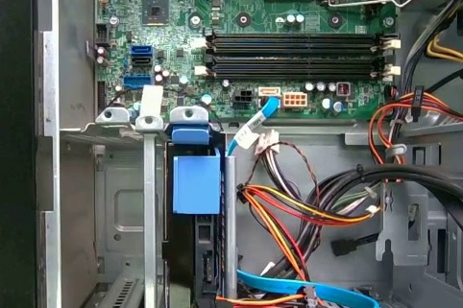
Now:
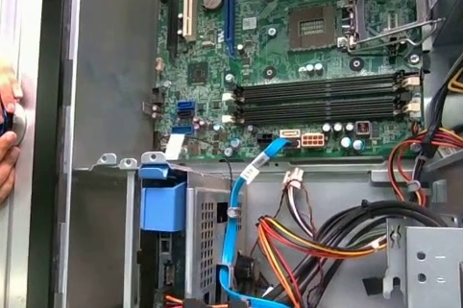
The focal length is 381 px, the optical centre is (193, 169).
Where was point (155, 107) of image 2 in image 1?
[101, 50]
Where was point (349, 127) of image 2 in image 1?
[332, 87]
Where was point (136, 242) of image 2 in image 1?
[159, 229]
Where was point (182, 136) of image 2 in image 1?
[159, 89]
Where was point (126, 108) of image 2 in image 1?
[73, 47]
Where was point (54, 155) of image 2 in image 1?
[30, 108]
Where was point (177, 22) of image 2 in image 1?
out of view
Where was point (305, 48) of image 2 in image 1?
out of view
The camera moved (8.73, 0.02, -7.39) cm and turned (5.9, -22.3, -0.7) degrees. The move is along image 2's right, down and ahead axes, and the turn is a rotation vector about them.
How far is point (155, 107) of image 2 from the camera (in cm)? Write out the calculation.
Same point in image 1: (101, 50)
Lens distortion: small
With the camera's turn undone = (101, 50) rotated by (-5.9, 22.3, 0.7) degrees = (253, 94)
Shift in x = 253 - 155 = 98 px
Pixels from centre = 253 - 193 = 60 px
Depth = (focal length * move right - pixels from centre * move ahead) / shift = (381 * 8.73 - 60 * (-7.39)) / 98 = (3326.13 - (-443.4)) / 98 = 3769.53 / 98 = 38.5 cm
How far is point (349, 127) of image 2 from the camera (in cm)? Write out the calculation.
Same point in image 1: (332, 87)
Lens distortion: small
With the camera's turn undone = (332, 87) rotated by (-5.9, 22.3, 0.7) degrees = (536, 115)
Shift in x = 536 - 349 = 187 px
Pixels from centre = 536 - 193 = 343 px
Depth = (focal length * move right - pixels from centre * move ahead) / shift = (381 * 8.73 - 343 * (-7.39)) / 187 = (3326.13 - (-2534.77)) / 187 = 5860.9 / 187 = 31.3 cm
